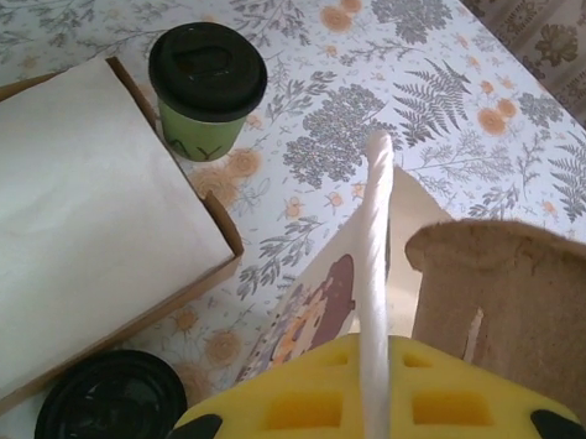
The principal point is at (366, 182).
x, y, z in centimeters of the round black lid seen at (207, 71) relative to the camera (x forward, y right, z up)?
(36.2, -12.0, 8.4)
